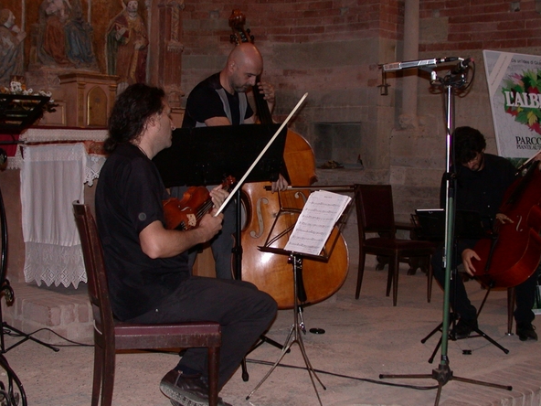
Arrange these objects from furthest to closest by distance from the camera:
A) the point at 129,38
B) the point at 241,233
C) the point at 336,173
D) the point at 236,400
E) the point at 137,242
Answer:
the point at 336,173, the point at 129,38, the point at 241,233, the point at 236,400, the point at 137,242

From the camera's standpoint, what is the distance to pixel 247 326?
3194mm

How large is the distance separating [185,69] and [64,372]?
5999 millimetres

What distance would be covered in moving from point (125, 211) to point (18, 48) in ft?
13.2

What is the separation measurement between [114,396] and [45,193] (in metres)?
2.09

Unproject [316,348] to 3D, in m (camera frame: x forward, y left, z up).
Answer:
(4.53, -0.29, -0.90)

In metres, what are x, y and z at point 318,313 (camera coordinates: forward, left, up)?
(5.58, -0.37, -0.84)

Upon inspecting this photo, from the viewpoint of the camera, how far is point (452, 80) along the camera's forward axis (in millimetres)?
3608

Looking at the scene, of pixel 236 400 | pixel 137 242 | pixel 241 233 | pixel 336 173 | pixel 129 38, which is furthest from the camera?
pixel 336 173

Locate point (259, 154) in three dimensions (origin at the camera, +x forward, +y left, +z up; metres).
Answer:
(3.59, 0.06, 0.24)

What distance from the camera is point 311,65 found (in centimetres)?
884

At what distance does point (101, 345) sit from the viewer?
3018mm

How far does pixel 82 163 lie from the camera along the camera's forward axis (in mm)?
4945

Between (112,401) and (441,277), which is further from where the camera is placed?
(441,277)

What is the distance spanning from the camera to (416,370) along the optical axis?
13.6 ft

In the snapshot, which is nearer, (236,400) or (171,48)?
(236,400)

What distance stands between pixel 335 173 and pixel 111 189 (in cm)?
583

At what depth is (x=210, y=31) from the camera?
30.2 feet

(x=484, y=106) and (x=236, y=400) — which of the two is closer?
(x=236, y=400)

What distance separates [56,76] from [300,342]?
158 inches

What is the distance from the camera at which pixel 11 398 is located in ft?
10.6

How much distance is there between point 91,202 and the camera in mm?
5537

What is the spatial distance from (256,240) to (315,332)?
928 mm
